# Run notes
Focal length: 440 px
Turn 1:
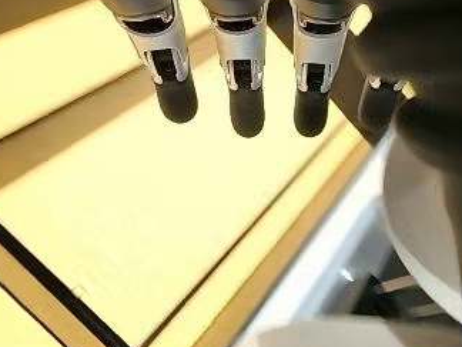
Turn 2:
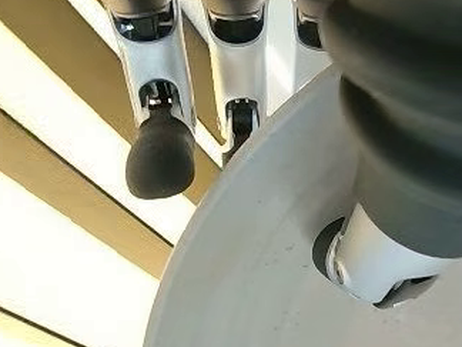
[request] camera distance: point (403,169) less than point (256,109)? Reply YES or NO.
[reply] YES
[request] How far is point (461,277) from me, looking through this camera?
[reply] About 0.131 metres from the camera.
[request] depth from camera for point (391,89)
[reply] Maybe 0.063 metres.
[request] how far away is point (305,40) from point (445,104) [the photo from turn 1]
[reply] Somewhere around 0.091 metres.
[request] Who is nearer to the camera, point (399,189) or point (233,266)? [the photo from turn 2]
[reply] Should be point (399,189).
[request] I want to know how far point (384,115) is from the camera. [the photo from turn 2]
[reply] About 0.073 metres.
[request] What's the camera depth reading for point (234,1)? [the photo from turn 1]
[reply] It's roughly 0.101 metres from the lens.
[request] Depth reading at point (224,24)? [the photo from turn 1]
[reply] That's 0.136 metres.
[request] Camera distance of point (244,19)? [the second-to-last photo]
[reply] It's 0.126 metres away.
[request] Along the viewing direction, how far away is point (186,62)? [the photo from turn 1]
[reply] Roughly 0.150 metres from the viewpoint.
